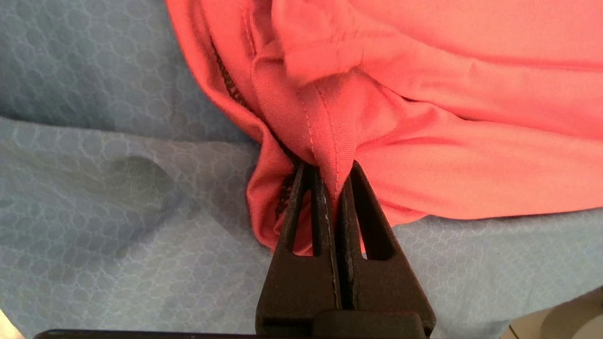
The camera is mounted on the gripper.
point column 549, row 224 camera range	20.1 centimeters
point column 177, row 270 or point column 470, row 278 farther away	point column 470, row 278
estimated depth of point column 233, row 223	14.2 centimeters
